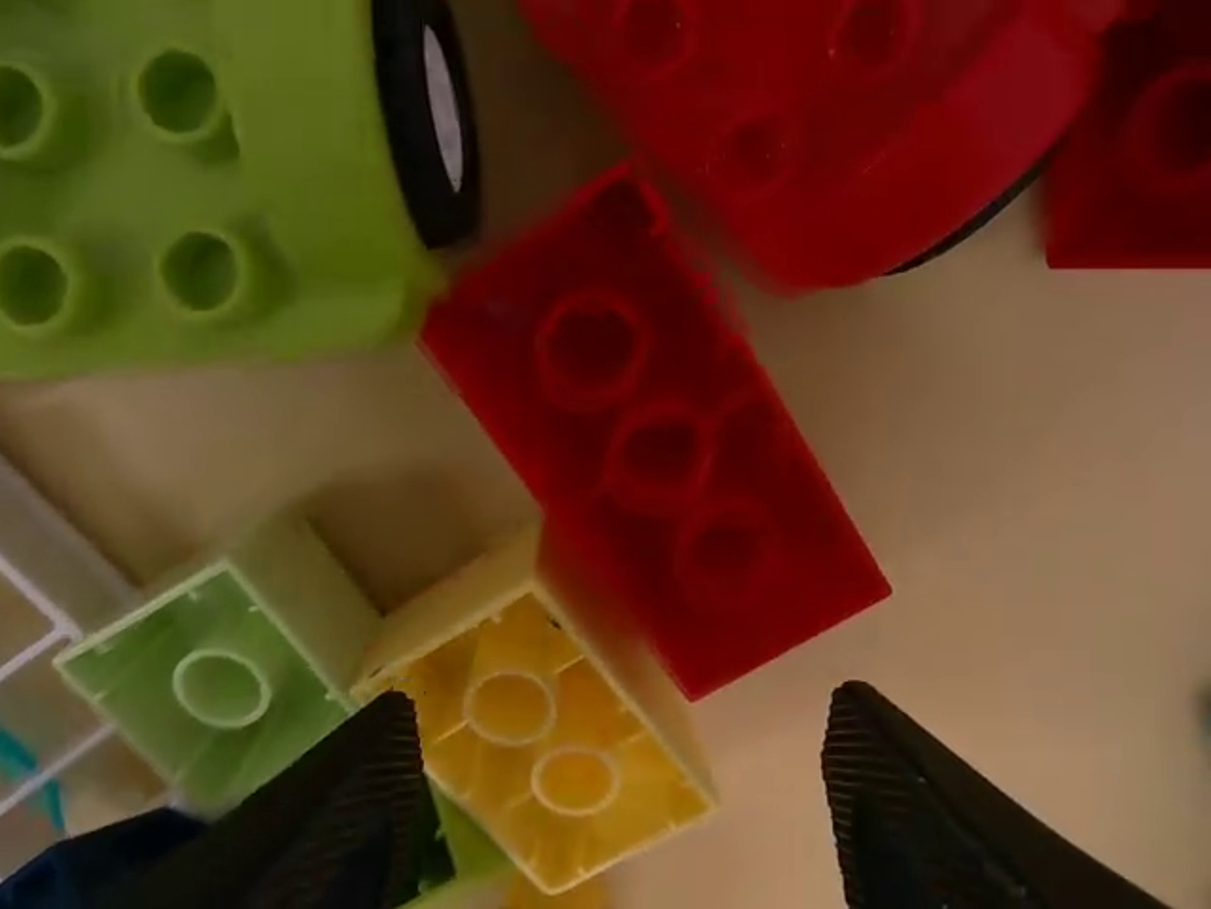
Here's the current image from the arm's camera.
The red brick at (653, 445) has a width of 0.033m.
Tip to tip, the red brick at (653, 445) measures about 0.066m.
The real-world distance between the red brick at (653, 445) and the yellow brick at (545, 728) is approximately 0.046m.
